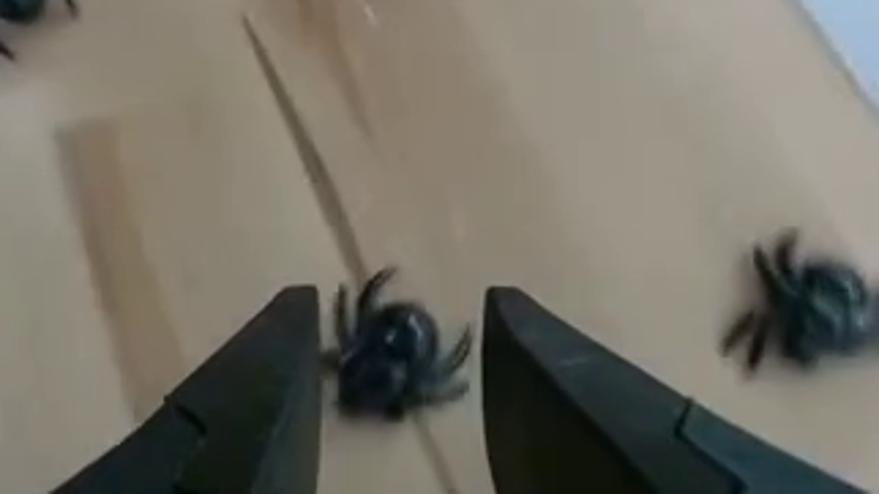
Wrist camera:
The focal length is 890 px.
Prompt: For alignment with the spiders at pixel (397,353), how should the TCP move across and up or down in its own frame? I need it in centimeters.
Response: 0.1 cm right, then 2.3 cm down

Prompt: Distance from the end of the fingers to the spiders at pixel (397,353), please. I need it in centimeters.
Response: 4.3 cm

